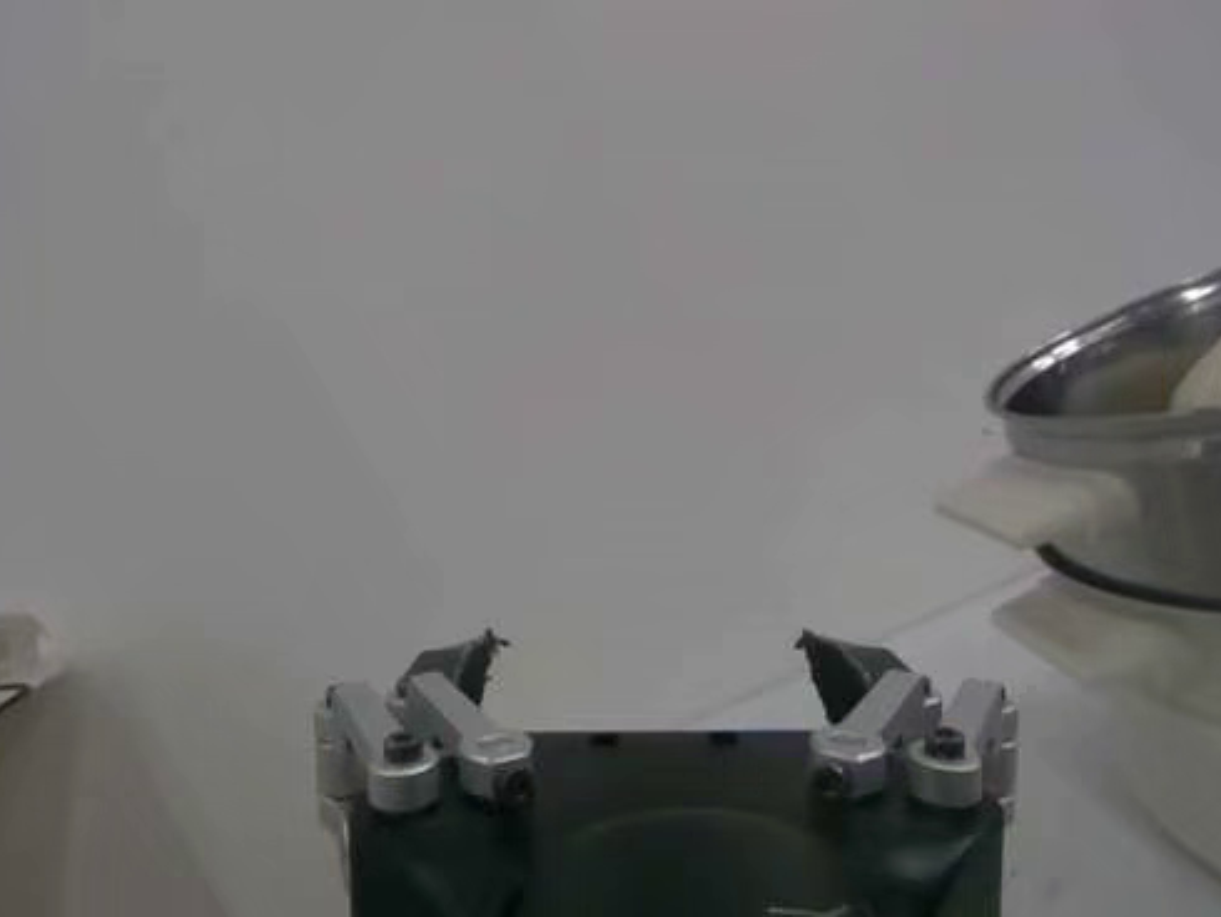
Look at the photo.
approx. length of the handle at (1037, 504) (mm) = 79
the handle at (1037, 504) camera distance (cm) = 32.1
